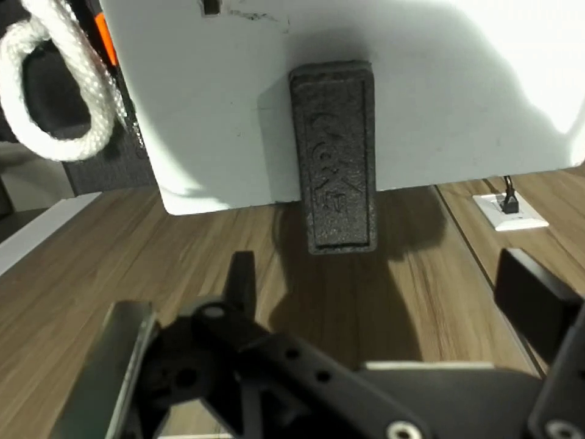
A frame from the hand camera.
<question>How far is the spot at (140, 180) from where the picture was taken?</question>
<answer>The distance from the camera to the spot at (140, 180) comes out to 132.6 centimeters.</answer>
<question>Which is closest to the camera between the spot at (479, 75) and the wall outlet near (509, 210)?</question>
<answer>For the spot at (479, 75) versus the wall outlet near (509, 210), closer to the camera is the spot at (479, 75).</answer>
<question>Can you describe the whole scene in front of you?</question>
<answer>A dark rectangular block with raised markings sticks out past the edge of a white panel, with a wood-grain surface behind it. A loop of white rope is at the upper left, and a small white plate with a black plug is on the right. Parts of my black gripper show along the bottom of the view.</answer>
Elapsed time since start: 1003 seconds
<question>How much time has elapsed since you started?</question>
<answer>1003 seconds</answer>
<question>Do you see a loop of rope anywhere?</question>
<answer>Yes, there is a loop of rope at the upper left.</answer>
<question>Guess how far the spot at (528, 216) is from the lens.</question>
<answer>The photo places the spot at (528, 216) at a depth of 76.6 centimeters.</answer>
<question>As seen in the photo, which lies farther from the camera: the white tabletop near (457, 122) or the spot at (134, 368)?</question>
<answer>Comparing the spot at (134, 368) and the white tabletop near (457, 122), the more distant object is the white tabletop near (457, 122).</answer>
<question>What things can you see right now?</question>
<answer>A dark embossed block, a white board, a white rope, a wood-grain surface, a white outlet plate with a black plug, and gripper parts.</answer>
